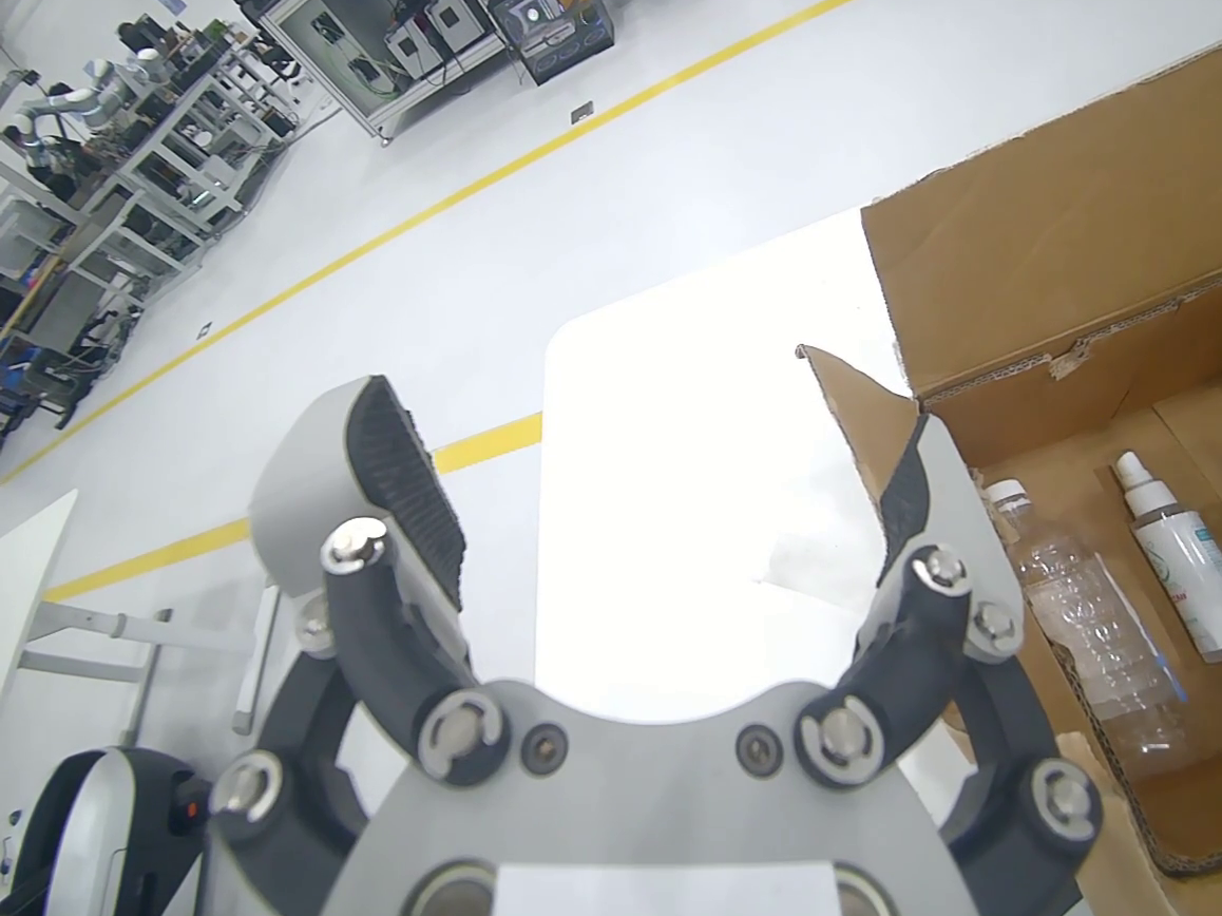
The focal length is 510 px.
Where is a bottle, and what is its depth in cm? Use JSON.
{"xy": [1076, 604], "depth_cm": 32.0}
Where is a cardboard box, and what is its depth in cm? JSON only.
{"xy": [1137, 271], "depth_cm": 25.5}
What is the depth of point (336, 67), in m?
2.817
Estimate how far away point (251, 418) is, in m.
2.211
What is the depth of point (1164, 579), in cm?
31.0
